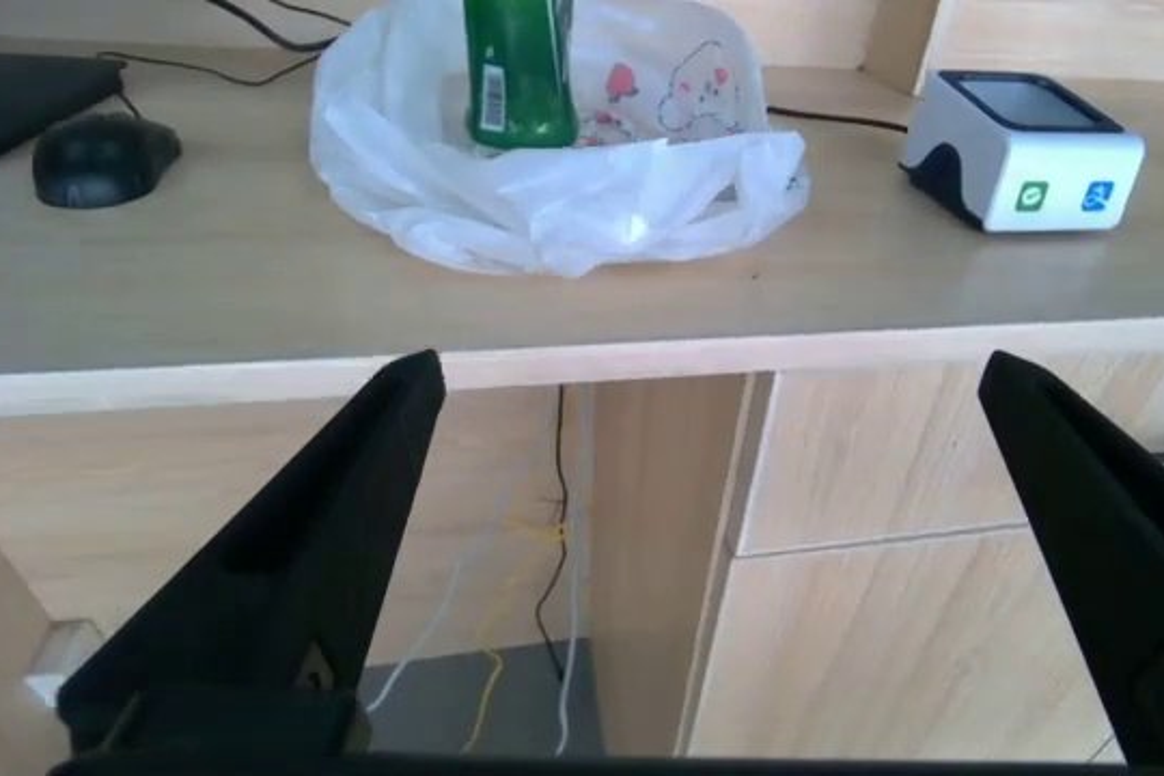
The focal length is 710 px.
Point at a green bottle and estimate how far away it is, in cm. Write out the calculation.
Pixel: (516, 70)
Edges: (469, 75), (566, 73)
Apparent size = √((566 − 469)² + (75 − 73)²) = 97 px
True size ≈ 5.6 cm
Distance = focal length × true size ÷ apparent size = 710 × 5.6 ÷ 97 = 41.0 cm
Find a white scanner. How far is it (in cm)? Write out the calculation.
Pixel: (1029, 149)
Edges: (912, 117), (1129, 196)
Apparent size = √((1129 − 912)² + (196 − 117)²) = 231 px
True size ≈ 14.1 cm
Distance = focal length × true size ÷ apparent size = 710 × 14.1 ÷ 231 = 43.3 cm
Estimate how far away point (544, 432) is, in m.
0.929
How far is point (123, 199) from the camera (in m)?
0.372
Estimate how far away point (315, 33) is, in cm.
63.5
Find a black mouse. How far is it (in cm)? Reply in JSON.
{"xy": [106, 158], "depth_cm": 36.9}
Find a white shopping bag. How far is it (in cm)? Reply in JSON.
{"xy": [559, 184], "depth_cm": 25.3}
